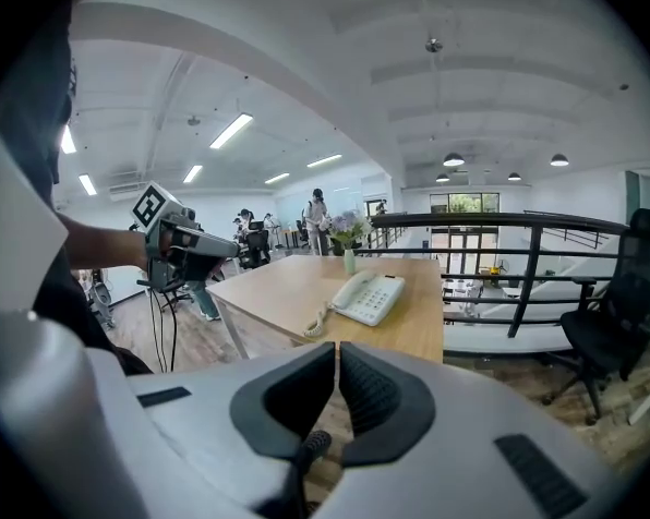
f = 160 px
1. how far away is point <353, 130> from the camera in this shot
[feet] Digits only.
6.6
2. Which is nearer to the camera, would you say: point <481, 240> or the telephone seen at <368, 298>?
telephone seen at <368, 298>
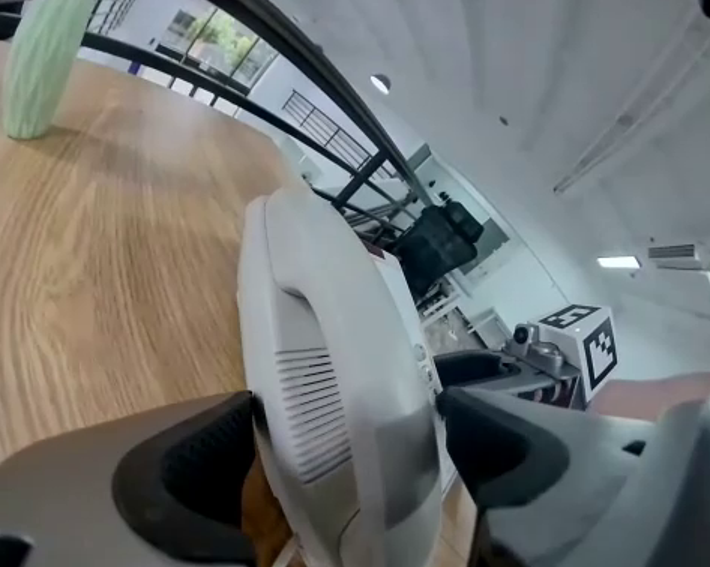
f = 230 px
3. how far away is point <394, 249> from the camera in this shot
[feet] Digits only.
5.7
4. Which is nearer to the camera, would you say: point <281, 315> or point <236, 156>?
point <281, 315>
